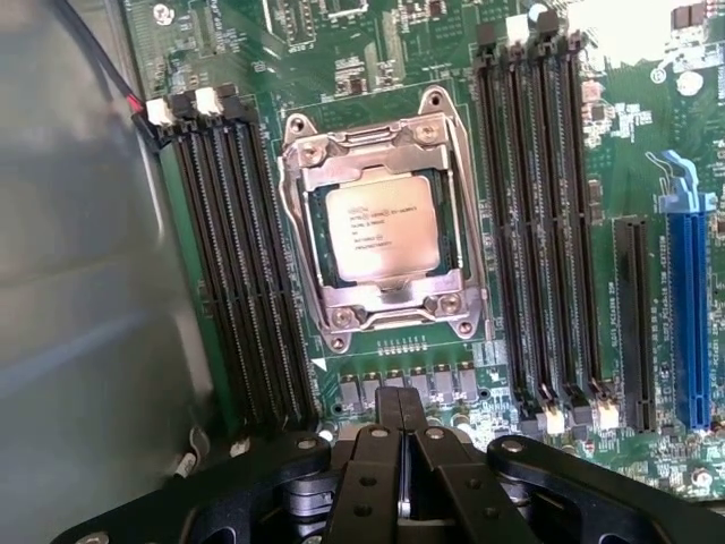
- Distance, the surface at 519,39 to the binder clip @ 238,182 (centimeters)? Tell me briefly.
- I don't see any binder clip in this image.
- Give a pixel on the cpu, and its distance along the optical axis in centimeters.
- 380,229, 18 centimetres
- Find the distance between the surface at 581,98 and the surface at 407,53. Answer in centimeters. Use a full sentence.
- The vector from the surface at 581,98 to the surface at 407,53 has a length of 7 centimetres.
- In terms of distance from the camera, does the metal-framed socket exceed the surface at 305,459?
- yes
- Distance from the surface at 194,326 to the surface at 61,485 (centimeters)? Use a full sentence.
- From the surface at 61,485 to the surface at 194,326 it is 9 centimetres.
